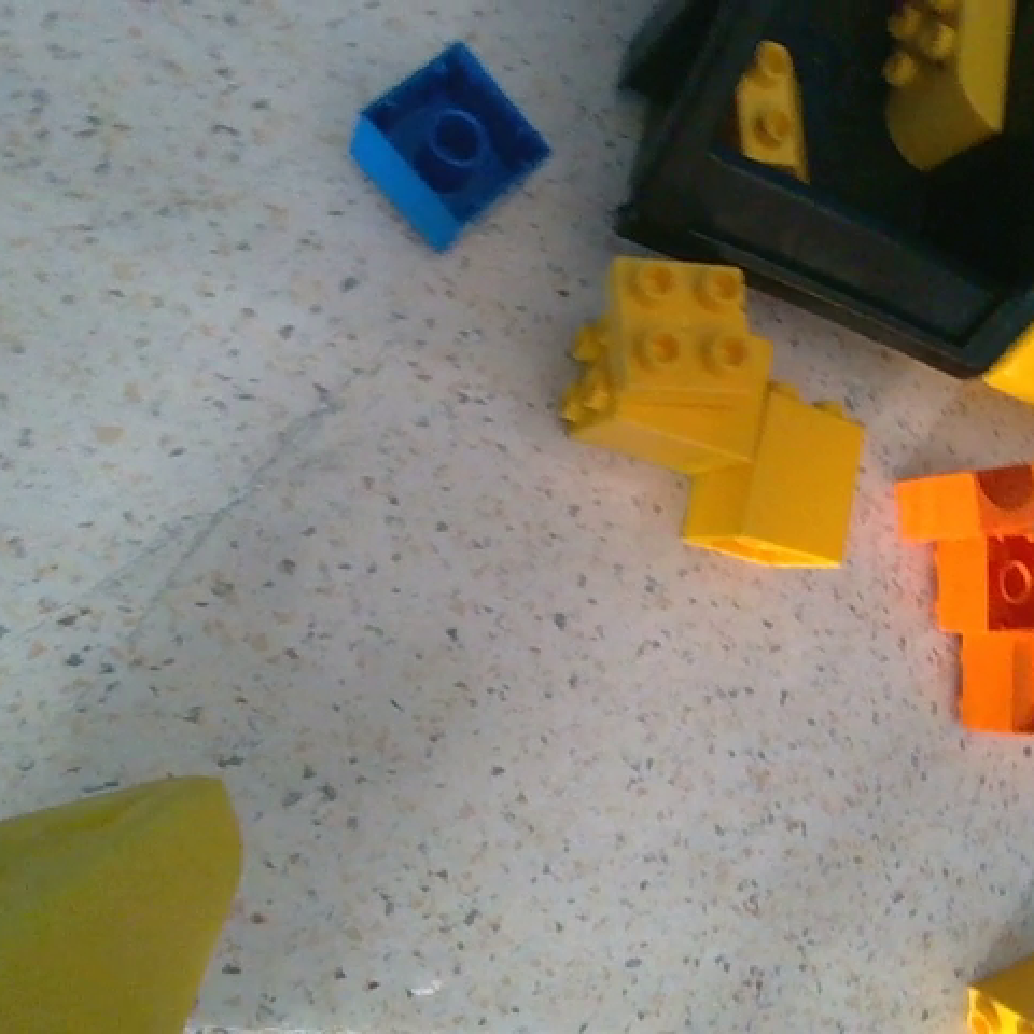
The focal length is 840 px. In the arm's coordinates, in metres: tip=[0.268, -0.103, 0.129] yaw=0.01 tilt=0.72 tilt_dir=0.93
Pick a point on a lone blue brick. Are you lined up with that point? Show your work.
Lone blue brick: pixel (446, 145)
Spot straight below the gripper: (416, 694)
Offset right in the picture ≈ 0.000 m
Offset up in the picture ≈ 0.128 m
Picture right, in the arm's axes = (cos(yaw), sin(yaw)) = (cos(0.01), sin(0.01)) = (1.000, 0.010)
Picture up, in the arm's axes = (-sin(yaw), cos(yaw)) = (-0.010, 1.000)
Move = offset right × picture right + offset up × picture up = 0.000 × (1.000, 0.010) + 0.128 × (-0.010, 1.000) = (-0.001, 0.128) m
Goal = tip + move = (0.268, -0.103) + (-0.001, 0.128) = (0.267, 0.025) m
Length of the move = √((-0.001)² + 0.128²) = 0.128 m
Lined up (within 0.02 m)? 0.128 ≥ 0.02, so no
